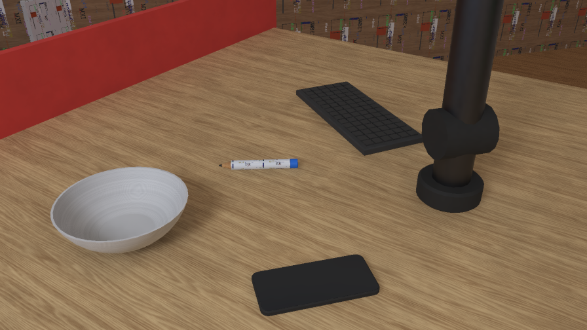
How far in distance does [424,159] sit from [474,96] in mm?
232

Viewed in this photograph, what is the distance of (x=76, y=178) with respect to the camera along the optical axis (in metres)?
0.885

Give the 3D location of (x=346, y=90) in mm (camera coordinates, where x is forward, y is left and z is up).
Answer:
(1166, -118, 164)

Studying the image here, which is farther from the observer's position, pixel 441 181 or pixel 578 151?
pixel 578 151

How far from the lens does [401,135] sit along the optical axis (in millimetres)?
983

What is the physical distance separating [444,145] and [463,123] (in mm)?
40

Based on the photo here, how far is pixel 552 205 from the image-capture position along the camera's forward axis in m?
0.816

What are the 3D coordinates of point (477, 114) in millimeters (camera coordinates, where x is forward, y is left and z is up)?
(739, -257, 71)

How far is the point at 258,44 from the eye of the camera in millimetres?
1501

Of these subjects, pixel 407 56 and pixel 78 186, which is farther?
pixel 407 56

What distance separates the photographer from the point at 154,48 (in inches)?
49.57

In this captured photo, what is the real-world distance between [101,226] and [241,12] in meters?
0.903

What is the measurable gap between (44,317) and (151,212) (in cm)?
21.7

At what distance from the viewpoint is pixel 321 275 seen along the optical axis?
0.670m

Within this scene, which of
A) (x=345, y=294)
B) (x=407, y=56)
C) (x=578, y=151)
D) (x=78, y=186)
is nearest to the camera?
(x=345, y=294)

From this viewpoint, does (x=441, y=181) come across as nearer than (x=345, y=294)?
No

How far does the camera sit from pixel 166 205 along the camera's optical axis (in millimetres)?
787

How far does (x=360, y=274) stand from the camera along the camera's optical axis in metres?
0.672

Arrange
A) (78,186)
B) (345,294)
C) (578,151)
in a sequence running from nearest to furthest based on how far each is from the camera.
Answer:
(345,294), (78,186), (578,151)

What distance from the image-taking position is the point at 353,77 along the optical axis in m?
1.279

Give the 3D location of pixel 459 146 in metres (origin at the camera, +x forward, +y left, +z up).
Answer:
(0.746, -0.235, 0.026)

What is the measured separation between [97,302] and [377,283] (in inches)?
13.49

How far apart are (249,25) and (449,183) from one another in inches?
36.67
